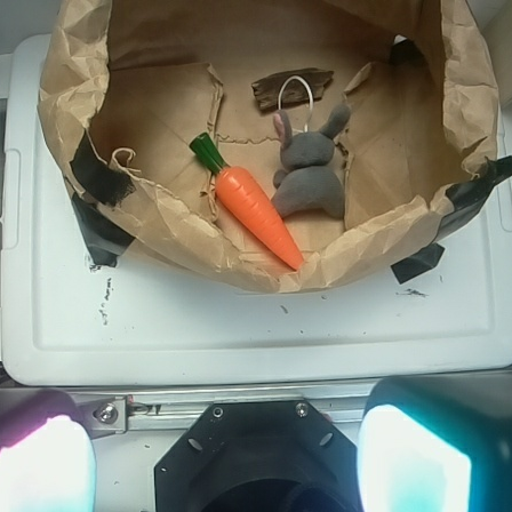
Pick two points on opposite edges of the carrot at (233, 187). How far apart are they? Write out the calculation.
Actual size ≈ 11.8 cm
Edge pixels: (190, 143), (300, 254)
Apparent size = √((300 − 190)² + (254 − 143)²) = 156 px
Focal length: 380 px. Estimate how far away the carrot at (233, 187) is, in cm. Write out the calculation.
Distance from the camera = focal length × actual size / apparent size = 380 × 11.8 / 156 = 28.7 cm
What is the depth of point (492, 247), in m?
0.289
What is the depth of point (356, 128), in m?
0.295
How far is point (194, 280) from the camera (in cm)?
28.9
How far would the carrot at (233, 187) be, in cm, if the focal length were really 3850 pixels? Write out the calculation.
Distance from the camera = focal length × actual size / apparent size = 3850 × 11.8 / 156 = 291.2 cm
